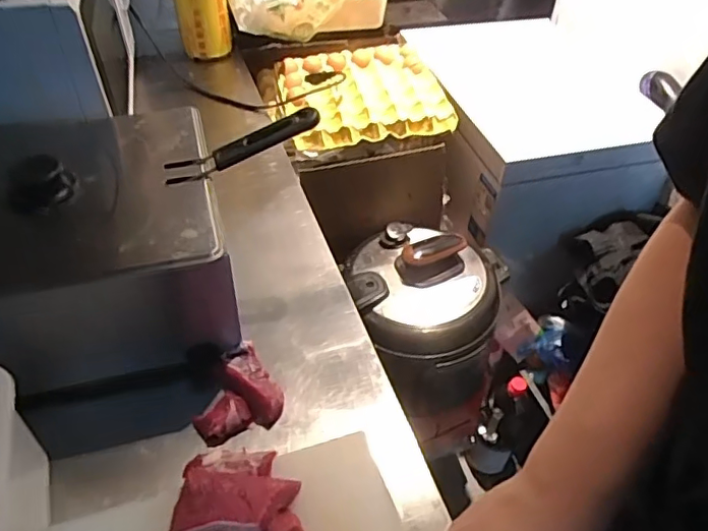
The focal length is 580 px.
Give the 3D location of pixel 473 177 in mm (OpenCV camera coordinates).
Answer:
(217, -160, 1055)

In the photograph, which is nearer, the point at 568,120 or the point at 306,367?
the point at 306,367

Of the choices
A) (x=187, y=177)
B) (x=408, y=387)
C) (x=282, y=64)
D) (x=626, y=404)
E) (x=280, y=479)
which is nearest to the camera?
(x=626, y=404)

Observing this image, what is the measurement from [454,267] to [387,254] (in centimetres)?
11.5

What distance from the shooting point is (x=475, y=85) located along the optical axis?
1.399m

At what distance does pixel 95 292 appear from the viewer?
51.8 cm

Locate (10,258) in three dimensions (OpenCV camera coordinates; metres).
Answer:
(-0.296, -0.006, 0.502)

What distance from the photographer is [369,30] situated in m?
1.235

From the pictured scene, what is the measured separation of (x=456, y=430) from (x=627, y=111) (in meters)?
0.856

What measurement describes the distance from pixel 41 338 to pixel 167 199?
0.175 metres

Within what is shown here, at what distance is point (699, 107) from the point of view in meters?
0.386

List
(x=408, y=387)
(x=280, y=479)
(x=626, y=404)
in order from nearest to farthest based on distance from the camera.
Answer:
(x=626, y=404)
(x=280, y=479)
(x=408, y=387)

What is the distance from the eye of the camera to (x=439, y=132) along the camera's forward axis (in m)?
1.002

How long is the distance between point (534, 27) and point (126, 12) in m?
0.886

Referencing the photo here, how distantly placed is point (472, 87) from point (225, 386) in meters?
1.047

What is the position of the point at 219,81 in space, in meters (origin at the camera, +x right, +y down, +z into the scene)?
(-0.246, -0.335, 1.061)

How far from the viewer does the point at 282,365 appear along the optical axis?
2.110 feet

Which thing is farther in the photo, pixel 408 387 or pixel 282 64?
pixel 282 64

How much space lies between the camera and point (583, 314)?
1038 mm

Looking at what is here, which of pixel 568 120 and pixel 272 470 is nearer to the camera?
pixel 272 470

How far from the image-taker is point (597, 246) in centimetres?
104.3

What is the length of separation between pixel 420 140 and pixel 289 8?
1.133 ft

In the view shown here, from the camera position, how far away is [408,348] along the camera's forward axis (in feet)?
2.849
